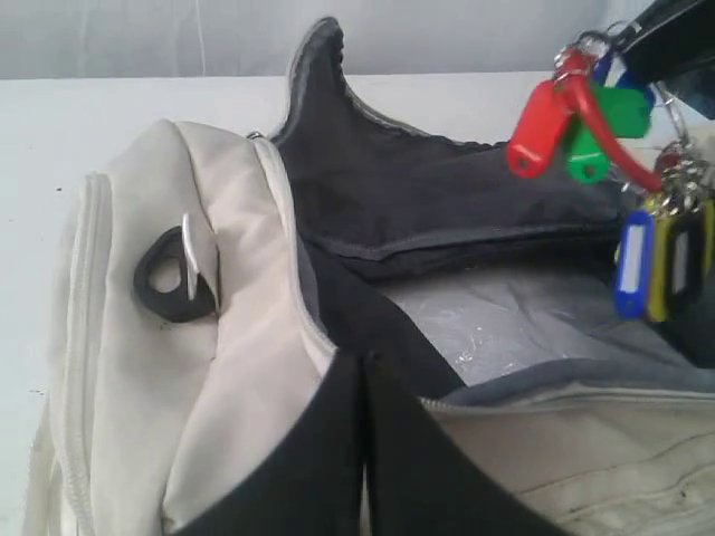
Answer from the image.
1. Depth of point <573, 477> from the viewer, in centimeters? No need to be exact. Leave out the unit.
19
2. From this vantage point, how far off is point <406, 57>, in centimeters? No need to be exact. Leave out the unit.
79
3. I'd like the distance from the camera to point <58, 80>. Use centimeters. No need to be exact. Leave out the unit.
66
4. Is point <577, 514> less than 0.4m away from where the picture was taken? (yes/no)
yes
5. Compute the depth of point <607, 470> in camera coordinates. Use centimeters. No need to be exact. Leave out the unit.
20
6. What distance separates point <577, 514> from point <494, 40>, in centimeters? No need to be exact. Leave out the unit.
74
